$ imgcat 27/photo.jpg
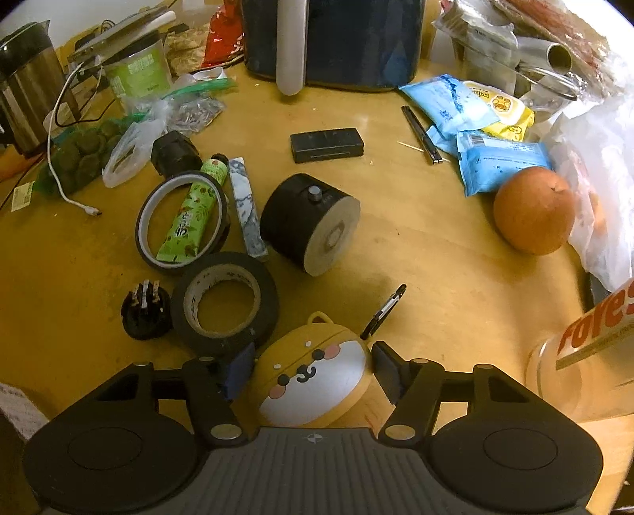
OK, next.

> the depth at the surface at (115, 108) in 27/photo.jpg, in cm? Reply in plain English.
Its depth is about 36.5 cm.
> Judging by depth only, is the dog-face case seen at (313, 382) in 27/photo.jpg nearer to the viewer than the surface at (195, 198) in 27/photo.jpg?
Yes.
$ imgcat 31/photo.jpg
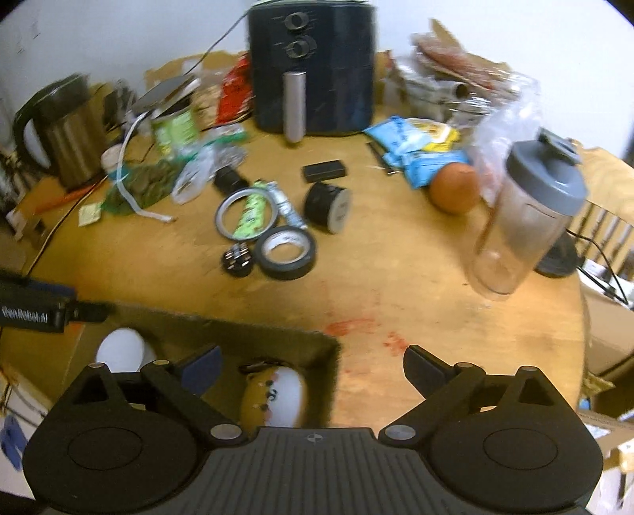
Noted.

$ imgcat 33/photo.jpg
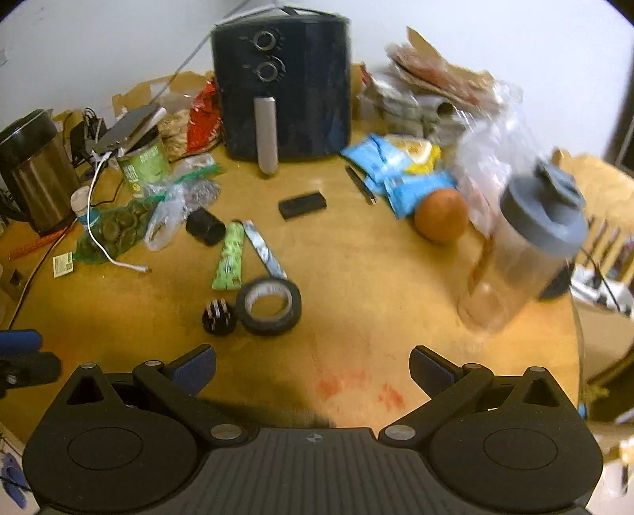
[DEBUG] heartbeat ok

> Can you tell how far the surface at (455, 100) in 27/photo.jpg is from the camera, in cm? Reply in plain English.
28.2 cm from the camera.
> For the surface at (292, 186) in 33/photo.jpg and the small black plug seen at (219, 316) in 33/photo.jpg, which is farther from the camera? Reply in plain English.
The surface at (292, 186) in 33/photo.jpg is further.
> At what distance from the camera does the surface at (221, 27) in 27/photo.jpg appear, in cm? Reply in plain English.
The depth is 35.0 cm.
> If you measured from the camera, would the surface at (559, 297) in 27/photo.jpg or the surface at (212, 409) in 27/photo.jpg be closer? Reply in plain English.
Closer: the surface at (212, 409) in 27/photo.jpg
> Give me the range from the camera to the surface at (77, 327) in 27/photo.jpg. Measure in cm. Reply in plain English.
The surface at (77, 327) in 27/photo.jpg sits about 19.2 cm away.
